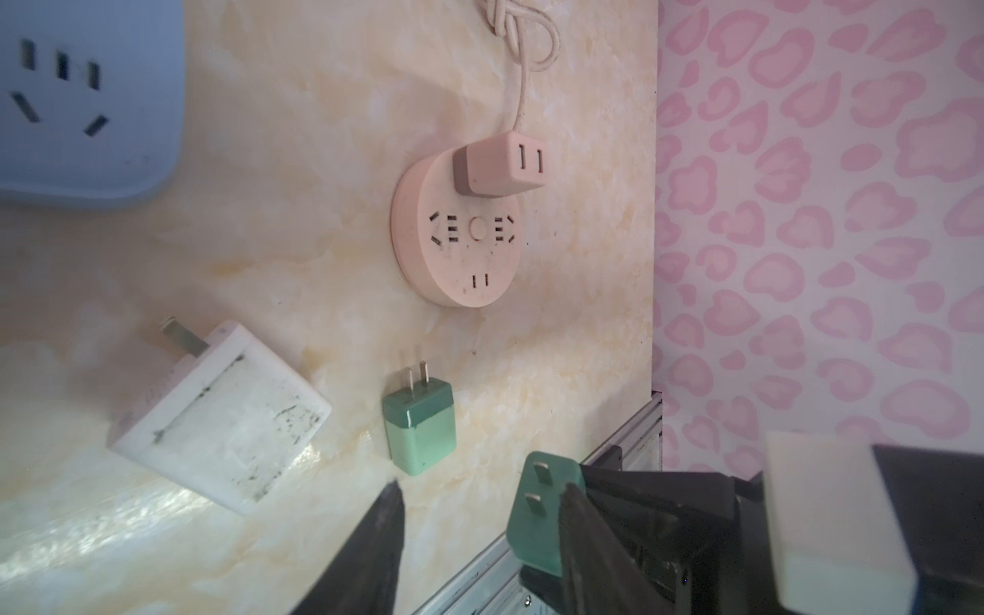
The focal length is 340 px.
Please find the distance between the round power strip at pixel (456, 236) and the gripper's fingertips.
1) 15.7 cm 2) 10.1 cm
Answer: 1) 15.7 cm
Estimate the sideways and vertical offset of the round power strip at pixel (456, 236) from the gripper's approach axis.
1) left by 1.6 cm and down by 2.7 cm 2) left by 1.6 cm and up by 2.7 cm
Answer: 2) left by 1.6 cm and up by 2.7 cm
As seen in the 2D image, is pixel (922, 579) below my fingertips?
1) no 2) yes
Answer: 2) yes
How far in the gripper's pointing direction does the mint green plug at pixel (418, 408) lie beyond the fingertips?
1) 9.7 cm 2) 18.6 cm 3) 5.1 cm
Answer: 1) 9.7 cm
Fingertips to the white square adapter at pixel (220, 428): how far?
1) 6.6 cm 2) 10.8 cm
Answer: 2) 10.8 cm
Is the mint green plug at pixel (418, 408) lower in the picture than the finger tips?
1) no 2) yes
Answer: 1) no
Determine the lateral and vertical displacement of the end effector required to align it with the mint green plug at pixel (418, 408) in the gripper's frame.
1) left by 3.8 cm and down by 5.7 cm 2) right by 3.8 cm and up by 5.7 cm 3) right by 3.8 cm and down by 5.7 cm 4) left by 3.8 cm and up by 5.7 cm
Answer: 1) left by 3.8 cm and down by 5.7 cm
